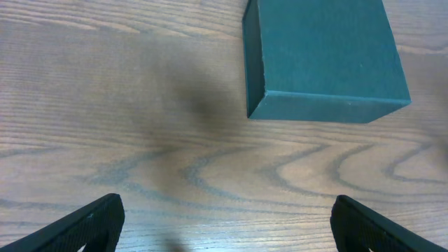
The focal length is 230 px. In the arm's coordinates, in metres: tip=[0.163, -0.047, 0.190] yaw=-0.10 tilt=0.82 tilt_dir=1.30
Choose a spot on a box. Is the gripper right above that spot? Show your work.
Box: pixel (325, 74)
Going straight down, the gripper lands at: (193, 206)
Gap right in the picture ≈ 0.148 m
Gap up in the picture ≈ 0.157 m
Picture right, in the arm's axes = (cos(yaw), sin(yaw)) = (cos(-0.10), sin(-0.10)) = (0.995, -0.100)
Picture up, in the arm's axes = (-sin(yaw), cos(yaw)) = (0.100, 0.995)
Move = gap right * picture right + gap up * picture up = 0.148 * (0.995, -0.100) + 0.157 * (0.100, 0.995) = (0.163, 0.141) m
Target = tip + move = (0.163, -0.047) + (0.163, 0.141) = (0.326, 0.094) m
Length of the move = sqrt(0.163^2 + 0.141^2) = 0.216 m
Lined up (within 0.02 m)? 0.216 >= 0.02, so no
